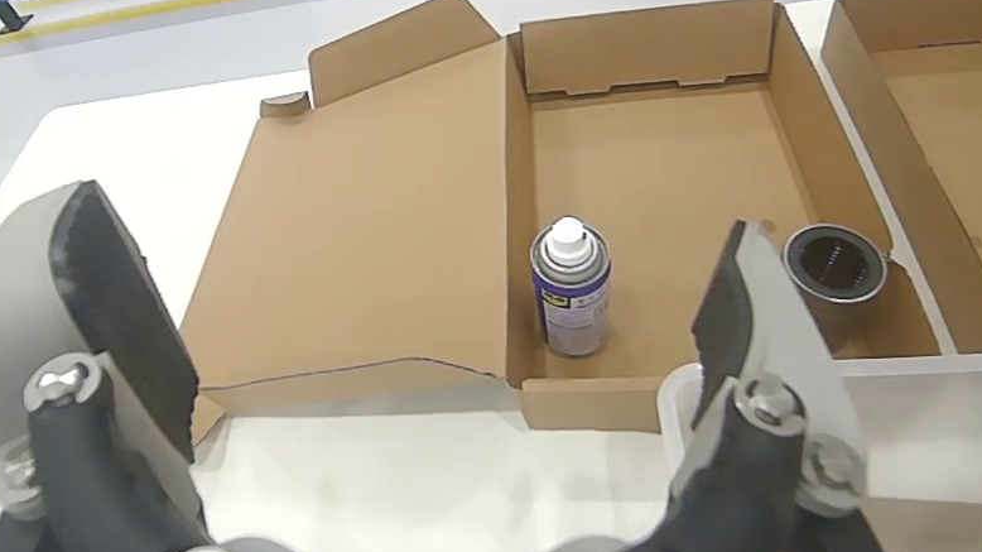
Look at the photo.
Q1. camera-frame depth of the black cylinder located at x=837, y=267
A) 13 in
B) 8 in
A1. A

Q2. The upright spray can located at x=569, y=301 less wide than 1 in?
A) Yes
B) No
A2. B

